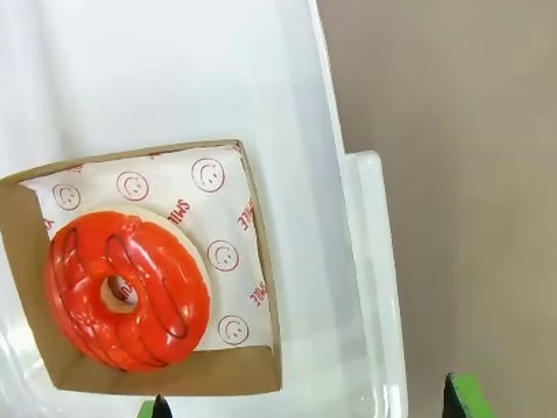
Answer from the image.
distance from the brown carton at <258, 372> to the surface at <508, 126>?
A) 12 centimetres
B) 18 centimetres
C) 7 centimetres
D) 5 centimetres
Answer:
B
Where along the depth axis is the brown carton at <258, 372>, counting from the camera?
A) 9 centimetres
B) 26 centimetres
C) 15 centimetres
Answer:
B
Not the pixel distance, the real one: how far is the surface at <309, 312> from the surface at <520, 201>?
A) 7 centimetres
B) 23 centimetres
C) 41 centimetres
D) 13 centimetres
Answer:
D
